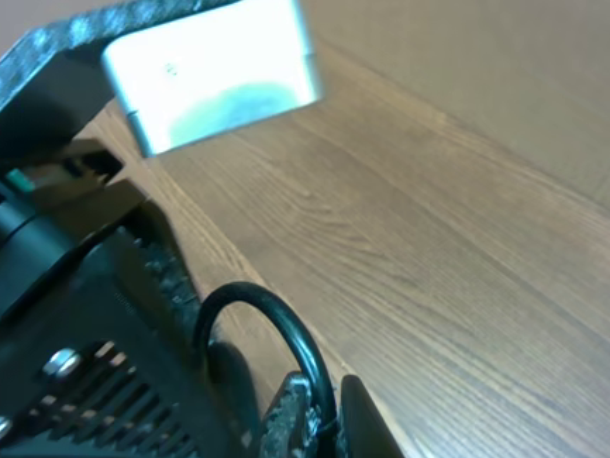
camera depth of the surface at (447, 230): 55.0 centimetres
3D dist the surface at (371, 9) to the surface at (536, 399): 58.7 centimetres
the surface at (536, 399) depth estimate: 42.0 centimetres
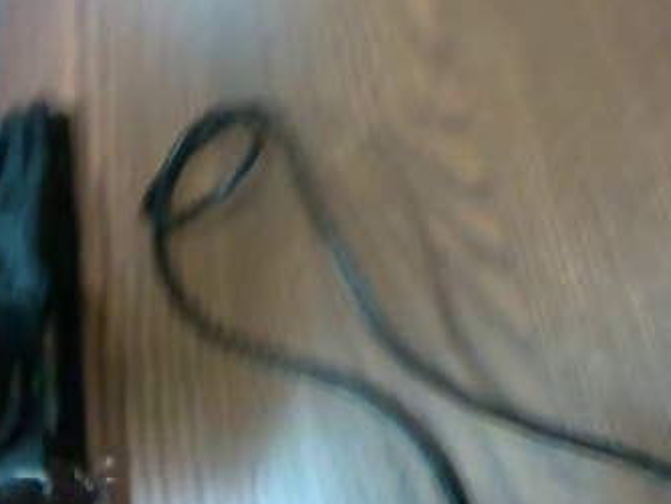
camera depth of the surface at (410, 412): 24.6 centimetres
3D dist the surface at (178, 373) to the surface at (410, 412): 11.1 centimetres
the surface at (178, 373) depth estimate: 29.9 centimetres
